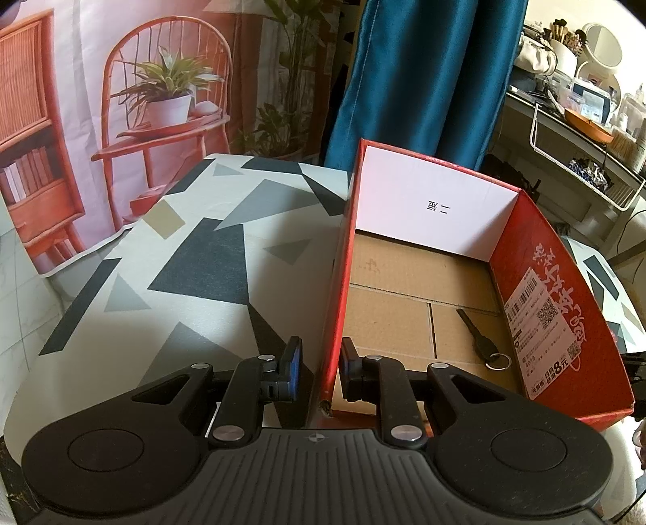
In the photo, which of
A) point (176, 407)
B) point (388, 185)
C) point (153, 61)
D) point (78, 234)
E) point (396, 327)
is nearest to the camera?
point (176, 407)

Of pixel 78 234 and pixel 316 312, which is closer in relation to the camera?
pixel 316 312

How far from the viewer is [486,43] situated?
0.373 meters

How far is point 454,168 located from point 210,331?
1.083 feet

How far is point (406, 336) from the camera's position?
0.958 feet

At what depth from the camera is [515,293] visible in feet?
1.022

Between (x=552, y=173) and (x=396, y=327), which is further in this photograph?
(x=552, y=173)

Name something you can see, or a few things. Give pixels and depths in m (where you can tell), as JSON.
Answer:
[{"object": "teal curtain", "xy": [424, 80], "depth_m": 0.413}, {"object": "ring", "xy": [499, 362]}, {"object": "red strawberry-print cardboard box", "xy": [562, 290], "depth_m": 0.226}]

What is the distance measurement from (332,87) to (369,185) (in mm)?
1073

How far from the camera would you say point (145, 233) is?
35.3cm

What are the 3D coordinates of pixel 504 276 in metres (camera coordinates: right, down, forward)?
(0.243, 0.003, 0.344)

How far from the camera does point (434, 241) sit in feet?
1.254

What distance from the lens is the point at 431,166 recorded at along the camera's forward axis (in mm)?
331

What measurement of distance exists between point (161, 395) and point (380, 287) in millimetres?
285

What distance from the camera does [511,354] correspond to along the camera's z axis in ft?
0.936

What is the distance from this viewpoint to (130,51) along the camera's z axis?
1.641 ft

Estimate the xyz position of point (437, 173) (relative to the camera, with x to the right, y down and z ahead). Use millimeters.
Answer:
(145, -122, 335)

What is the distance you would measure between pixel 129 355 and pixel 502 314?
0.418 metres
